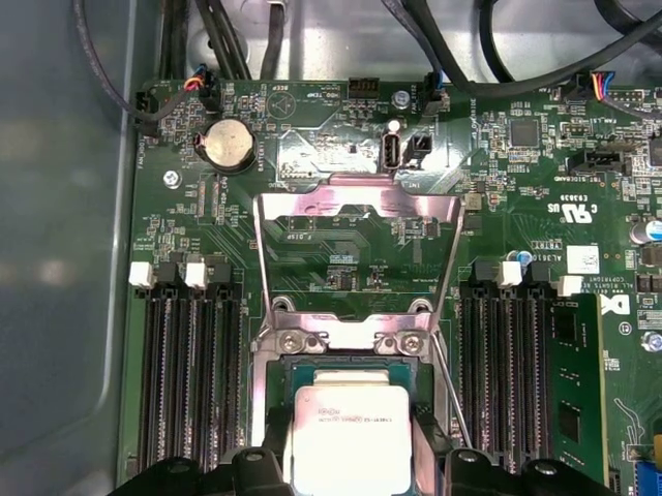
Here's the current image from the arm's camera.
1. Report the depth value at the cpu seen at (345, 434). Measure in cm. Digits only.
15.0
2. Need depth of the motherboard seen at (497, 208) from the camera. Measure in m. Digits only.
0.168
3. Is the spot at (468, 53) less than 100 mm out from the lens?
no
